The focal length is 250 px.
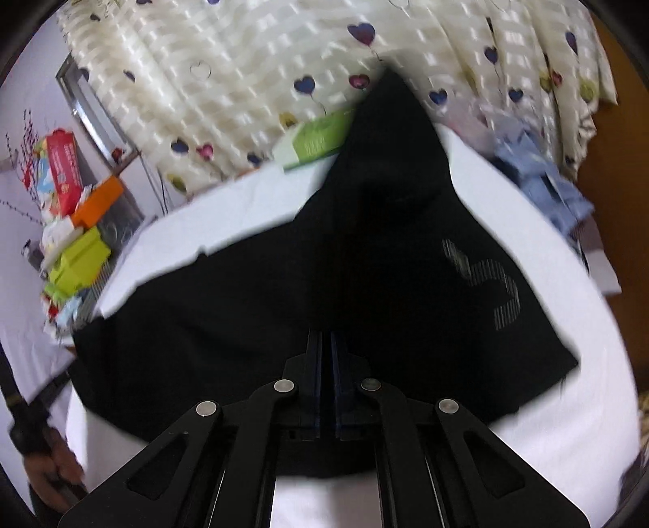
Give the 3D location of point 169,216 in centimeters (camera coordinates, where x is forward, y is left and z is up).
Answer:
(52.2, 37.6, 13.7)

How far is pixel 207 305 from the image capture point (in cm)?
22.3

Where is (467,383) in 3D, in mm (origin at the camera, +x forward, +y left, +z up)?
(107, -77, -59)

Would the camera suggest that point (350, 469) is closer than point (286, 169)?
Yes

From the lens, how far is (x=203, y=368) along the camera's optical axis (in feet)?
0.589

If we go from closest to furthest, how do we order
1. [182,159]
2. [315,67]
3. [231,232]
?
[231,232] < [315,67] < [182,159]

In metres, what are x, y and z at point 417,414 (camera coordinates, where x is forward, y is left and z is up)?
(0.066, -0.030, -0.045)

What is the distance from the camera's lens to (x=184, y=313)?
0.227m

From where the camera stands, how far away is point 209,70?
1.184ft

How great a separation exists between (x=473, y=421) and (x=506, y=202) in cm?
22.2

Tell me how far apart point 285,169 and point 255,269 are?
23.8 centimetres

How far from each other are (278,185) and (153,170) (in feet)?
1.722

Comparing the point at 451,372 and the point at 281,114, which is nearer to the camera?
the point at 451,372

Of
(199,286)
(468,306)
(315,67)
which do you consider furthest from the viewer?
(315,67)

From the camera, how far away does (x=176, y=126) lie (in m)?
0.440

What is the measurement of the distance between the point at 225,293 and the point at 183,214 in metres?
0.363

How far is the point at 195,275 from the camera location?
0.259 m

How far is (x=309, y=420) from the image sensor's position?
0.066m

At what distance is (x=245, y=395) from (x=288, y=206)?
24.0 cm

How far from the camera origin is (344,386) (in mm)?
76

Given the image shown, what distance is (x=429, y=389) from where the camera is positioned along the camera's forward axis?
0.114 m

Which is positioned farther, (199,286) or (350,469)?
(199,286)

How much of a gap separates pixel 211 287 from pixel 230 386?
0.110 m
